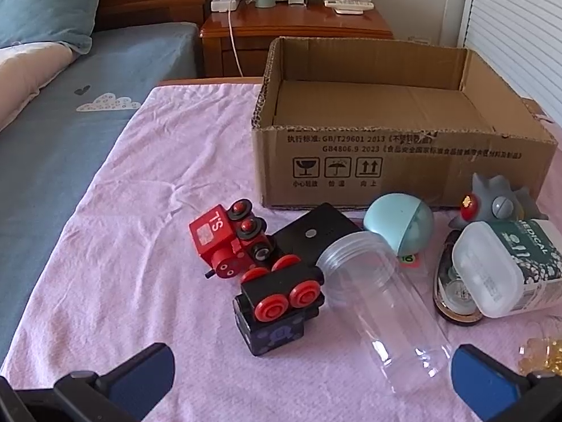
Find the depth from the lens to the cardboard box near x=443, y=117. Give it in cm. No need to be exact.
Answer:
45cm.
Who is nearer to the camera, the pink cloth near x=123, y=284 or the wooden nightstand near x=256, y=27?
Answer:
The pink cloth.
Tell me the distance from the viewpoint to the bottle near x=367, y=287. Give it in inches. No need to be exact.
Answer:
10in.
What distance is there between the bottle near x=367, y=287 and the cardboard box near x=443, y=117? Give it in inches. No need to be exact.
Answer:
11in.
